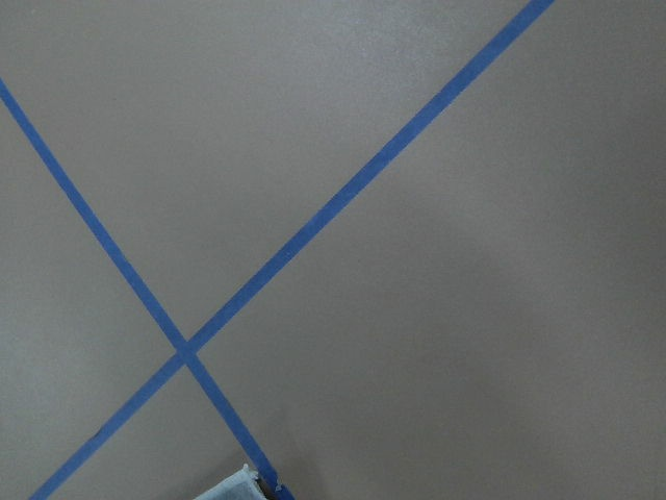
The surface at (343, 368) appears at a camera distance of two hundred ninety-two millimetres.
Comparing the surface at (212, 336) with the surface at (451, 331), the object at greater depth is the surface at (212, 336).
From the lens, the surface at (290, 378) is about three hundred one millimetres away.
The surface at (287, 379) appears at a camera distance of three hundred two millimetres.
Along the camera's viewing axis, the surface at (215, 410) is three hundred sixteen millimetres out.
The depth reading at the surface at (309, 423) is two hundred ninety-five millimetres.
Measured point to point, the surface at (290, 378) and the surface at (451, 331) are one hundred three millimetres apart.
